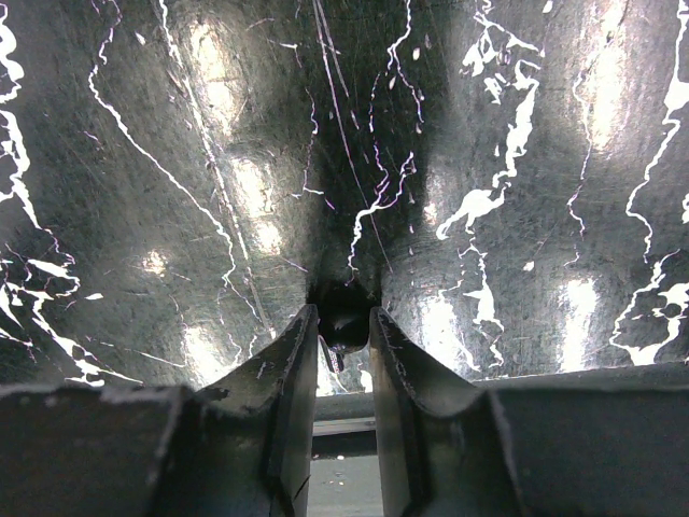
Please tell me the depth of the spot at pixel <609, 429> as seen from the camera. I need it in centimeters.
Around 3.2 cm.
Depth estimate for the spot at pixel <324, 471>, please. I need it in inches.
The camera is 8.1 in from the spot at pixel <324, 471>.
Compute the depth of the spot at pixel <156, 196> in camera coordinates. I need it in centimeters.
It's 12.8 cm away.
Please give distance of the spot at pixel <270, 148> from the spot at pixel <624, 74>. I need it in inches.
Just about 3.7 in.
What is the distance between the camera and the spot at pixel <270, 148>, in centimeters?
Roughly 11.9 cm from the viewpoint.
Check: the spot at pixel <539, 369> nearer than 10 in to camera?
yes
